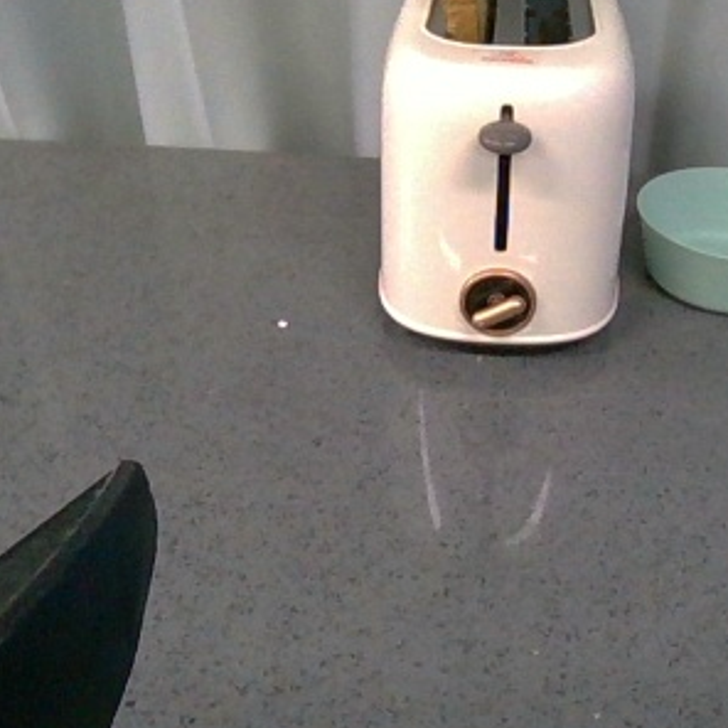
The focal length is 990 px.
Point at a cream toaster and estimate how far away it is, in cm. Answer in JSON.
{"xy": [502, 134], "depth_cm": 44.5}
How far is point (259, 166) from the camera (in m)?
0.767
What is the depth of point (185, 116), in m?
0.768
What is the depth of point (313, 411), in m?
0.505
